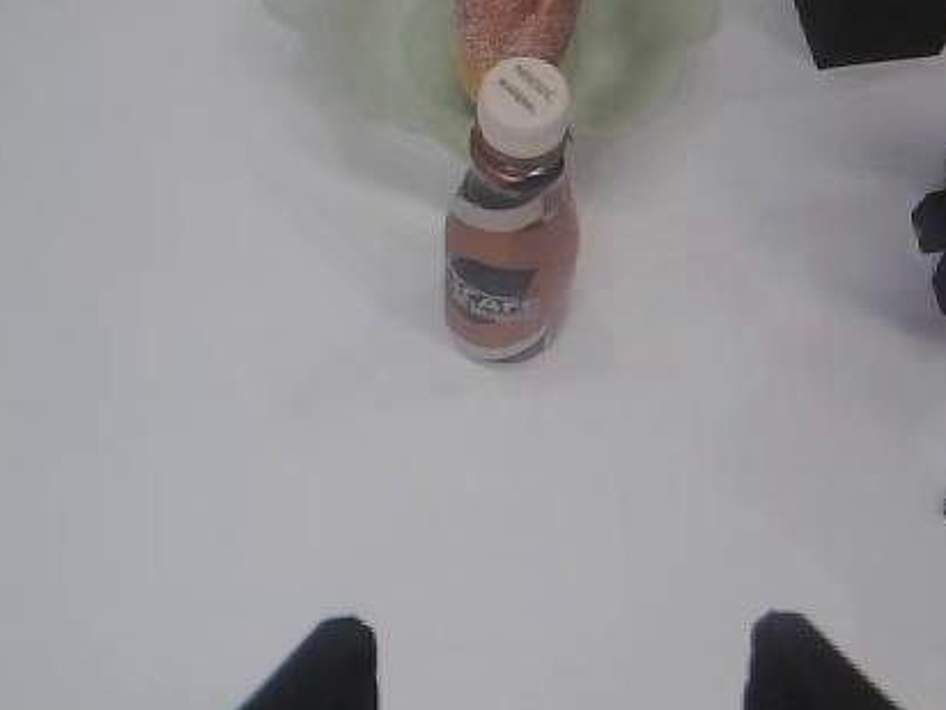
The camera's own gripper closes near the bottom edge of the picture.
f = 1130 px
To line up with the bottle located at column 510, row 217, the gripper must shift left.
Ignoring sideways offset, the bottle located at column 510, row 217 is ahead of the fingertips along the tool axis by 32.3 centimeters.
